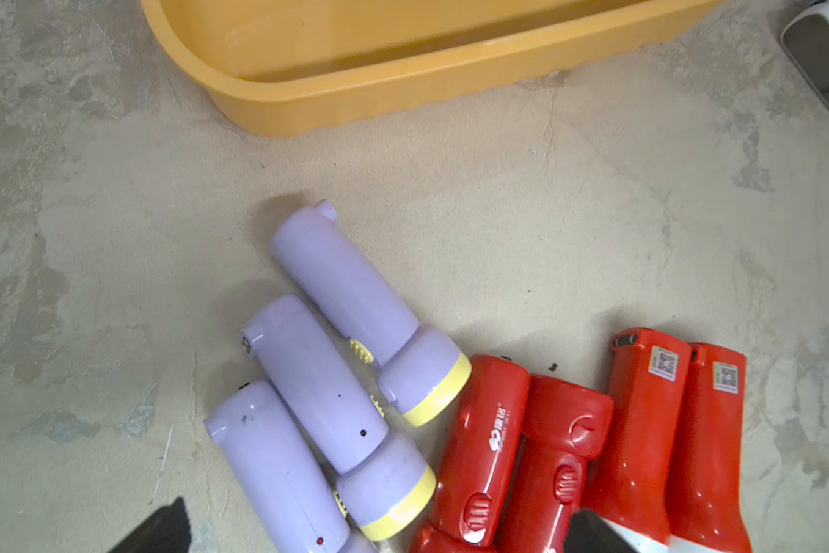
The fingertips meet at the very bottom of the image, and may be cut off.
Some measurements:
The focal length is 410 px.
how far should the hand go to the side and up or down to be in front of the yellow tray near 319,35
Answer: 38 mm to the left and 111 mm up.
how far forward must the claw go to be level with the yellow tray near 319,35
Answer: 231 mm.
Compute the lateral displacement of the lilac flashlight near 421,363 from the center of the fingertips.
Answer: 19 mm to the right.
For alignment with the red flashlight near 567,412, would you move the gripper left or right?
Answer: Right.
